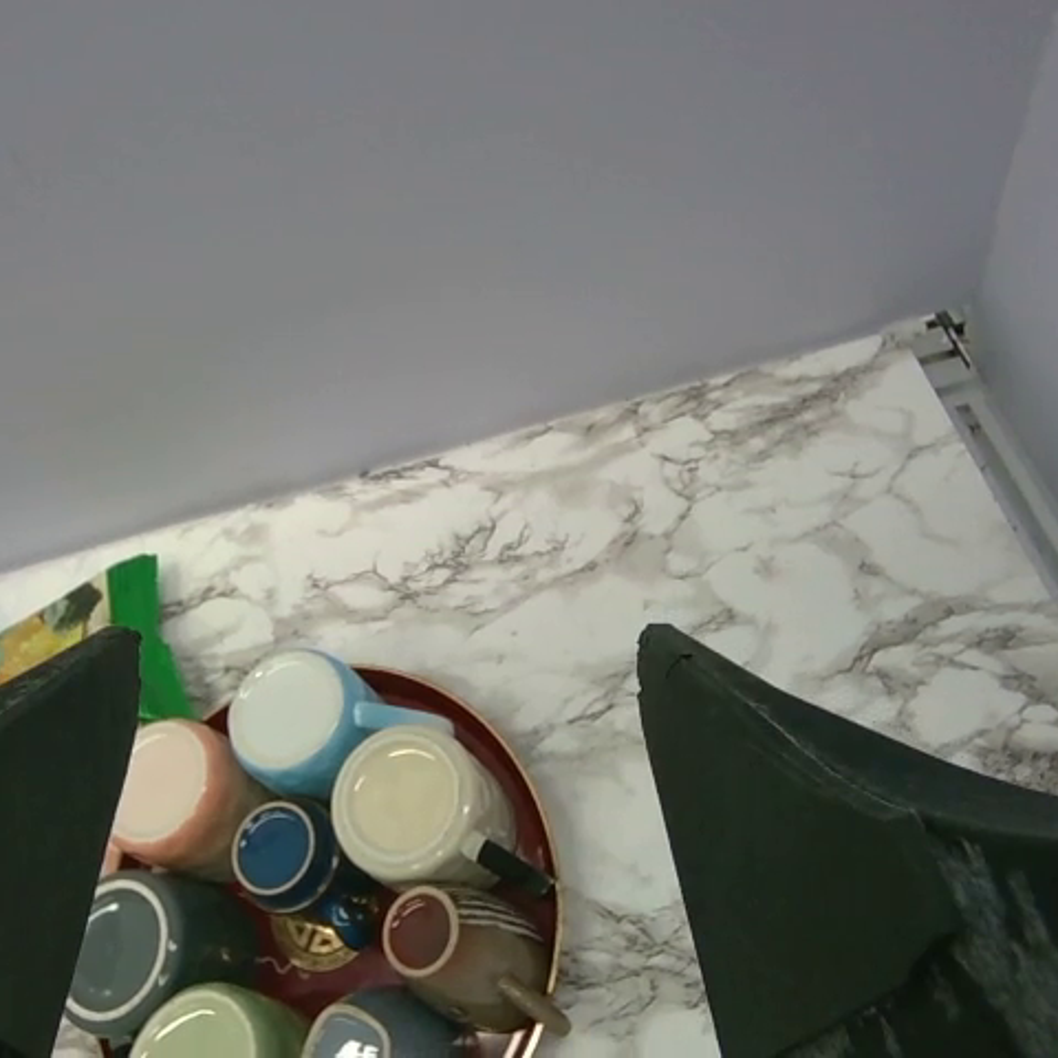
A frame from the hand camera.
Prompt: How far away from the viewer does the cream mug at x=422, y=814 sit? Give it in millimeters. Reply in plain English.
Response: It's about 453 mm away.

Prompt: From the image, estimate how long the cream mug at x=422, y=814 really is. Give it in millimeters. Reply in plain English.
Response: Estimated 104 mm.

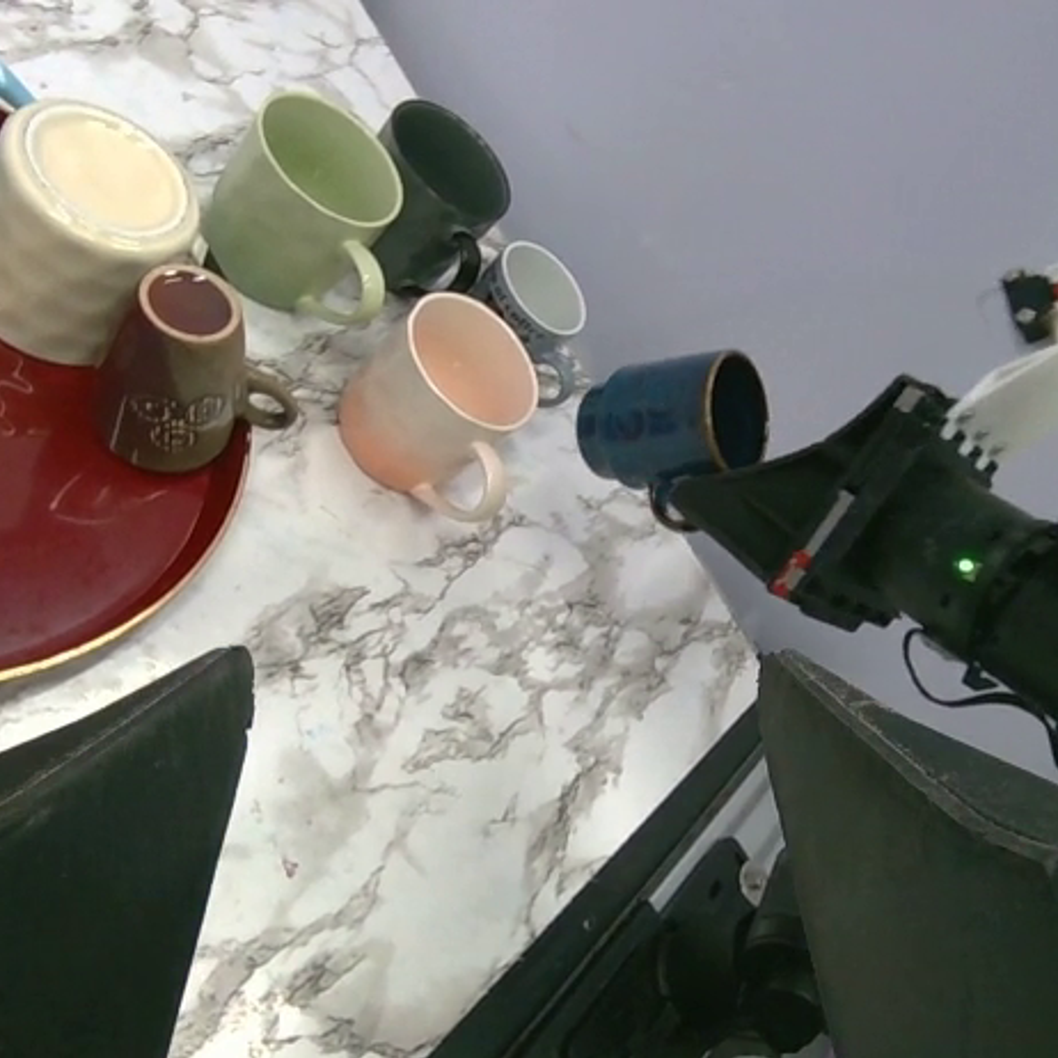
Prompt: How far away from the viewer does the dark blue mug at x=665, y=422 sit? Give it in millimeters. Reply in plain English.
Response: It's about 419 mm away.

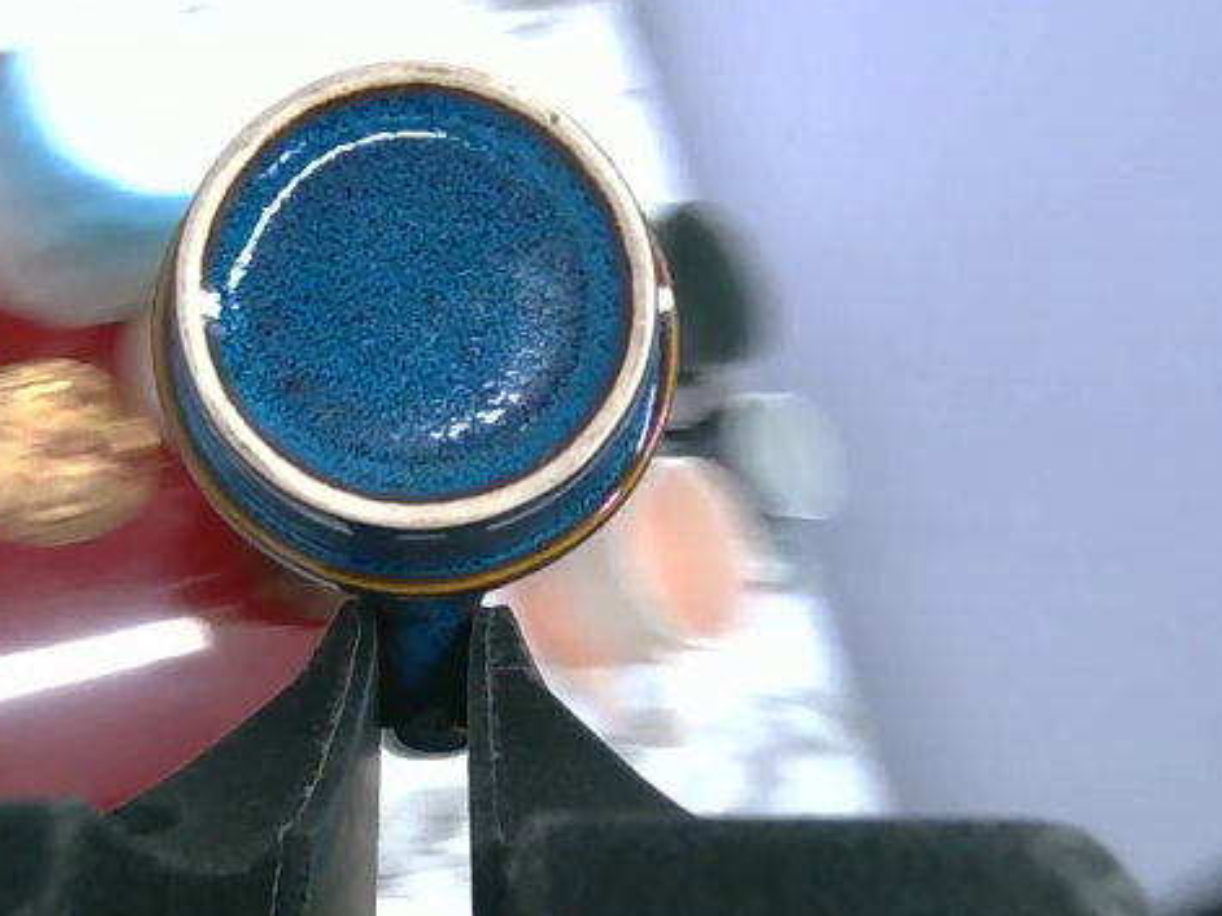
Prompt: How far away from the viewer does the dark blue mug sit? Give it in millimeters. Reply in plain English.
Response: It's about 105 mm away.

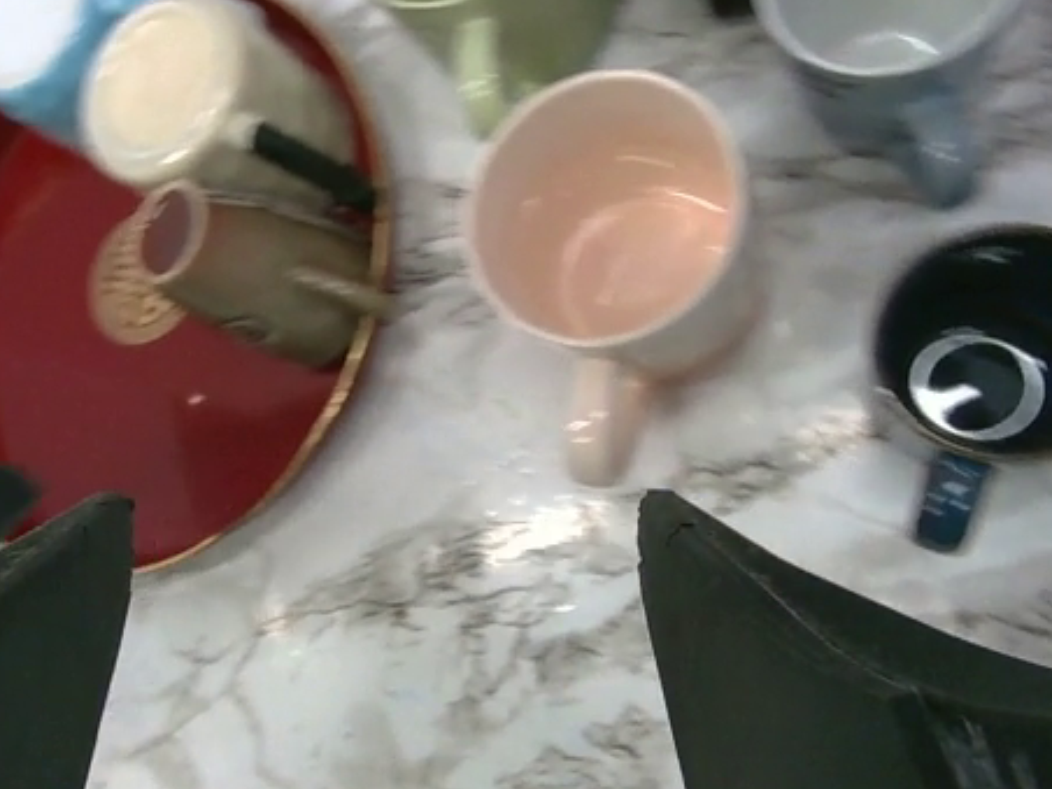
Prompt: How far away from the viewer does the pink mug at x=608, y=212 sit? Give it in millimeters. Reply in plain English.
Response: It's about 362 mm away.

